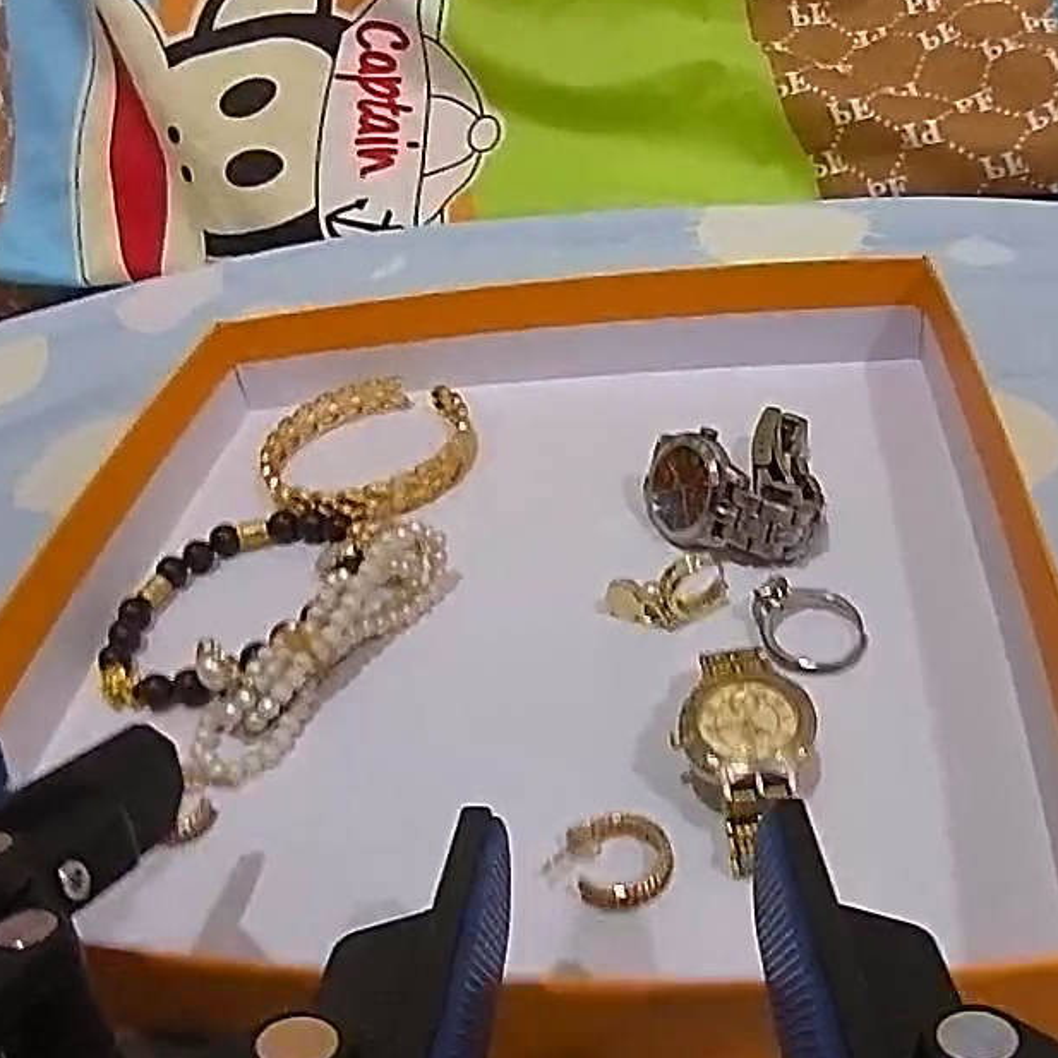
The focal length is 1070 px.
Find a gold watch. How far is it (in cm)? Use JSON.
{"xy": [750, 724], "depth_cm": 17.5}
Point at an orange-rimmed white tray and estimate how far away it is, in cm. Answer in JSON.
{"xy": [967, 801], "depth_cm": 17.4}
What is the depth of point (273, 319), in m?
0.301
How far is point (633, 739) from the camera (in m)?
0.196
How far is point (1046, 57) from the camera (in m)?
0.378
